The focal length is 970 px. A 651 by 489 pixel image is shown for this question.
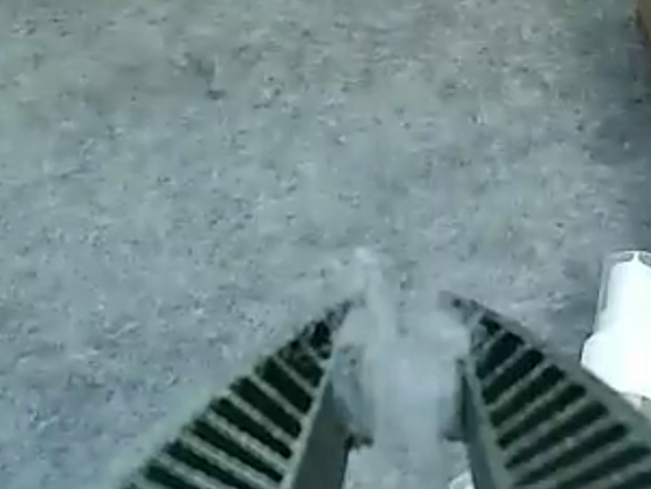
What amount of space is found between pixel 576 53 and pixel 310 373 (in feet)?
0.68

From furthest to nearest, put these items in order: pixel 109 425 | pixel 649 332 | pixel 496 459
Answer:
pixel 109 425
pixel 649 332
pixel 496 459

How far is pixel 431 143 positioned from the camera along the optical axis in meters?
0.28

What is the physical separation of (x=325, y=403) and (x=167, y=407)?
0.14 m

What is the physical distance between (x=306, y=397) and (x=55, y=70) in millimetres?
231

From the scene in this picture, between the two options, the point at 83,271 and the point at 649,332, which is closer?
the point at 649,332

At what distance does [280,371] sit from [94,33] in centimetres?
23.4

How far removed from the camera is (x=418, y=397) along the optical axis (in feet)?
0.40

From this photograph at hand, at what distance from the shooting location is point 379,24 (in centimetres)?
31.2

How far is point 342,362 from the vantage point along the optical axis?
12.1 centimetres

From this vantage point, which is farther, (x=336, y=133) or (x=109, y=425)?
(x=336, y=133)

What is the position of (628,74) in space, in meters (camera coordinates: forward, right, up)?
(0.288, 0.092, 0.051)

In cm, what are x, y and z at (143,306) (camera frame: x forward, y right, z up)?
(26.7, -4.8, -1.6)

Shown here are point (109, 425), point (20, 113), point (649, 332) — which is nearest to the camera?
point (649, 332)

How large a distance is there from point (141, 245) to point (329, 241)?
0.05m

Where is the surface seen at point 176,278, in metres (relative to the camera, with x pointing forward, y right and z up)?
(0.270, -0.040, -0.009)

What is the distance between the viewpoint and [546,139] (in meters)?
0.28

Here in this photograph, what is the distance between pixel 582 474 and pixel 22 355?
198mm

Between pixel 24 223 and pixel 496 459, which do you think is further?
pixel 24 223

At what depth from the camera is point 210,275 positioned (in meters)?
0.27

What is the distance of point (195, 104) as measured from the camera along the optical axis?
0.30m

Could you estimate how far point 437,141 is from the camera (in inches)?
11.15

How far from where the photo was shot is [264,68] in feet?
1.01
